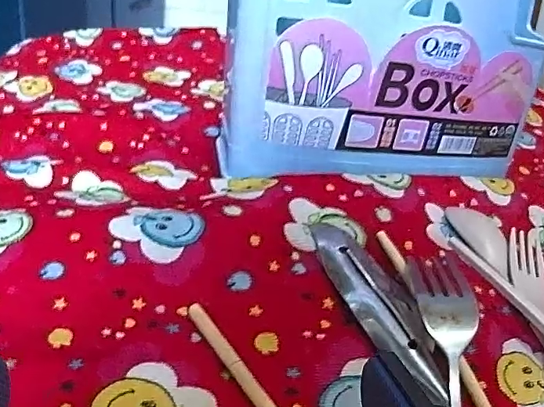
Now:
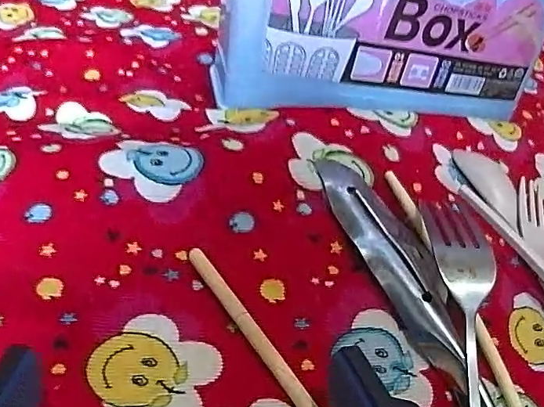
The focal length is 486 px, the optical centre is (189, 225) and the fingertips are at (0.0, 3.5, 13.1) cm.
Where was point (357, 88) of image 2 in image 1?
[351, 154]
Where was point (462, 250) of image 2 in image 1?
[445, 299]
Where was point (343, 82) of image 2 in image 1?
[338, 149]
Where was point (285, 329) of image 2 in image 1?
[276, 377]
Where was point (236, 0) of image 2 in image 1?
[236, 76]
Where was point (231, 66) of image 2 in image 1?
[233, 138]
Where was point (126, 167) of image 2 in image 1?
[133, 231]
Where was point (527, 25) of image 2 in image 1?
[514, 82]
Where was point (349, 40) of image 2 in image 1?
[342, 109]
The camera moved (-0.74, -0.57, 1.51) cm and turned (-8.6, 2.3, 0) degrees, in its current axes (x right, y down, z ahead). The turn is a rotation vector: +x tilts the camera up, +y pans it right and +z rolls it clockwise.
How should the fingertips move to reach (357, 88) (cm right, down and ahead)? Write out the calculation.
In image 1: (351, 154)
Lens distortion: too large to triangulate
Depth ≈ 22.6 cm
Right of the camera ≈ 8.4 cm
Down from the camera ≈ -6.9 cm
From the fingertips = (right, down, depth) − fingertips = (8.4, -6.9, 22.6) − (0.0, 3.5, 13.1) = (8.4, -10.4, 9.5) cm
Between the fingers? no
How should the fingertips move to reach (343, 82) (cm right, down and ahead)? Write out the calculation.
In image 1: (338, 149)
Lens distortion: too large to triangulate
Depth ≈ 22.4 cm
Right of the camera ≈ 7.6 cm
Down from the camera ≈ -7.0 cm
From the fingertips = (right, down, depth) − fingertips = (7.6, -7.0, 22.4) − (0.0, 3.5, 13.1) = (7.6, -10.5, 9.3) cm
Between the fingers? no
